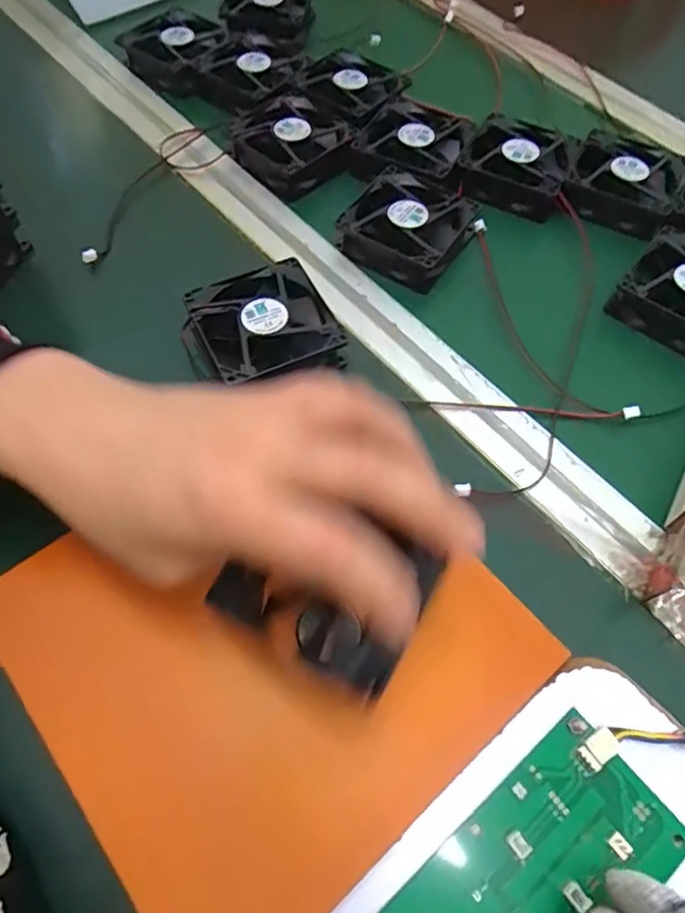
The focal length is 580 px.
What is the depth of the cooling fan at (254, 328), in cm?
36.3
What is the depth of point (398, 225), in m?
0.408
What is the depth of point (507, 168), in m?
0.449
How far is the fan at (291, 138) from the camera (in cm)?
46.5
